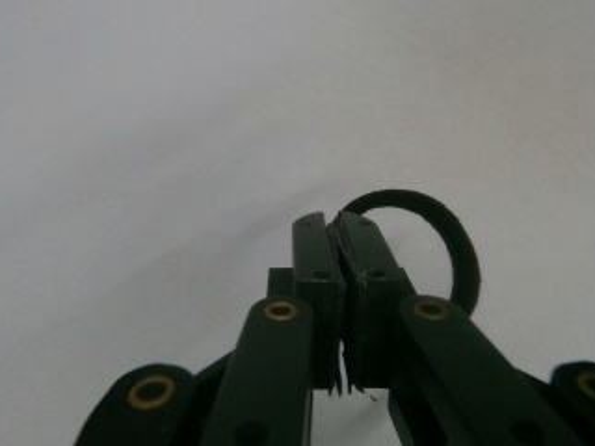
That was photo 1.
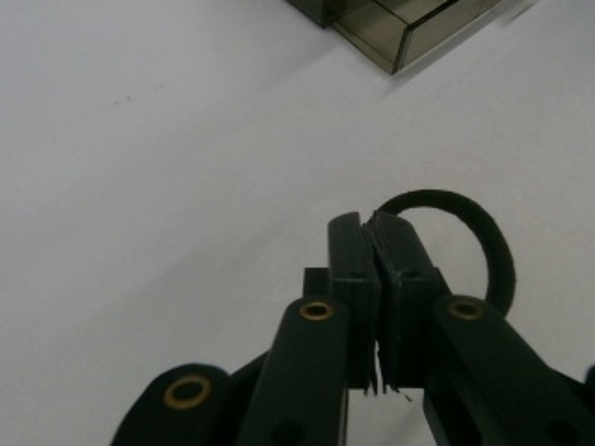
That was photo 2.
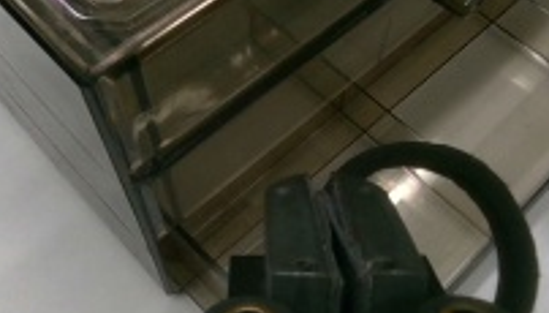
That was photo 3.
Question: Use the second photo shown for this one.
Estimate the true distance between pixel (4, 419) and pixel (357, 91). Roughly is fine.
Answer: about 21 cm

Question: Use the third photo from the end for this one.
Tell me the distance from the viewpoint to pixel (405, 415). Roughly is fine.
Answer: about 7 cm

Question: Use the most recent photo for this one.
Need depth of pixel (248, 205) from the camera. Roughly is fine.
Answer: about 19 cm

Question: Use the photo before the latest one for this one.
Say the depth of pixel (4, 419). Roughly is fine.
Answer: about 15 cm

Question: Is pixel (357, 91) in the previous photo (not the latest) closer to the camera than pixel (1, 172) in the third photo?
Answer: no

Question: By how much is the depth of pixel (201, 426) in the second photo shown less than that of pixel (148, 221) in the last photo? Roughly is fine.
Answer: 7 cm

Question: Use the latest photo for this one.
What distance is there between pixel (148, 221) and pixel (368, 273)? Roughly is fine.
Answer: about 6 cm

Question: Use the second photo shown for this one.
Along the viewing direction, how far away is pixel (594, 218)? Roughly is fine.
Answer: about 19 cm

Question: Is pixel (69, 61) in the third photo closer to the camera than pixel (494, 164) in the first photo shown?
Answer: yes

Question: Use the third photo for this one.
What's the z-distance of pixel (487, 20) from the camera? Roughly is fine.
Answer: about 23 cm

